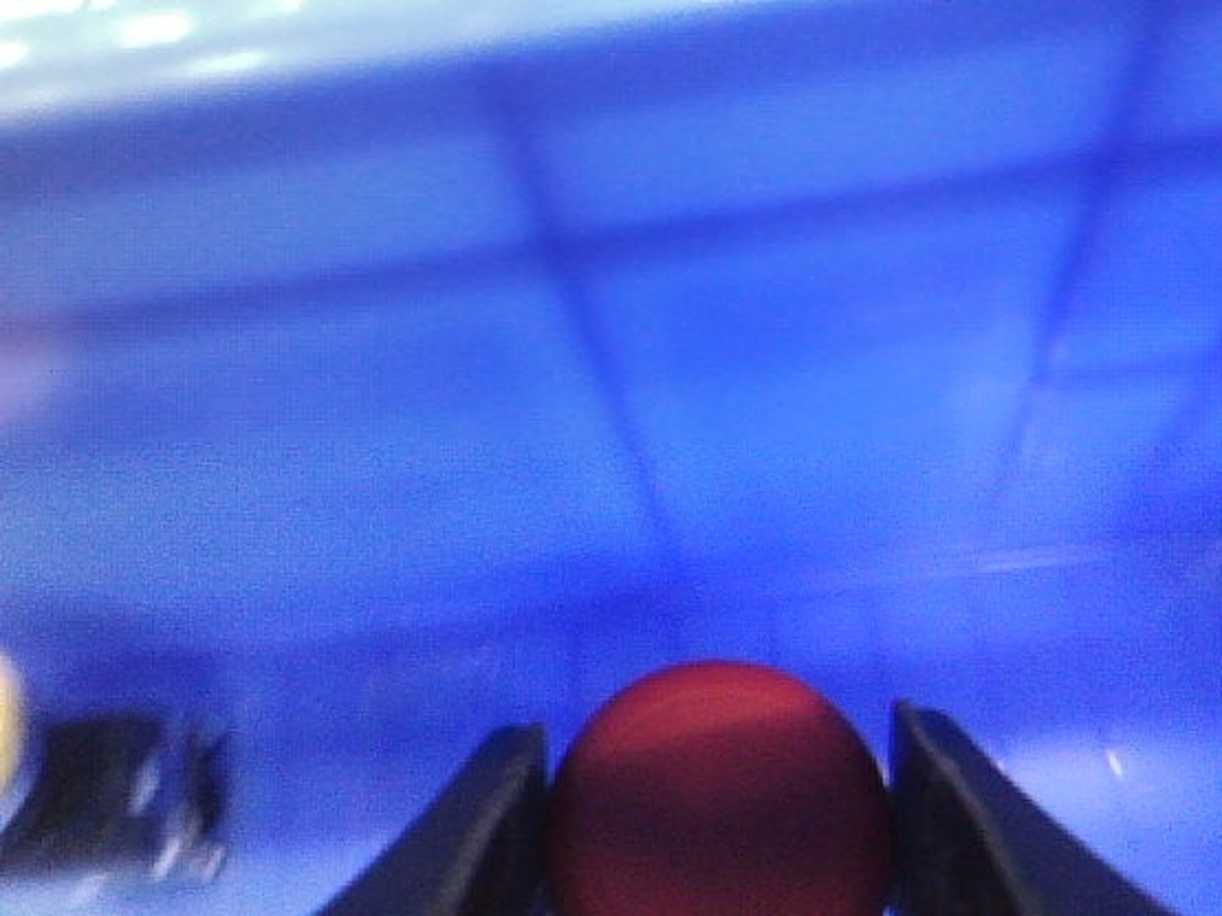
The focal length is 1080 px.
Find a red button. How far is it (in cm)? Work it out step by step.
Location: (721, 804)
Endpoints: (547, 846), (890, 846)
Apparent span = 890 − 547 = 343 px
Physical span ≈ 3.4 cm
Depth = focal length × physical span ÷ apparent span = 1080 × 3.4 ÷ 343 = 10.7 cm
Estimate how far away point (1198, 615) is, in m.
0.212
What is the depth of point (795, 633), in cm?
21.8
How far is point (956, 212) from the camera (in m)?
0.116
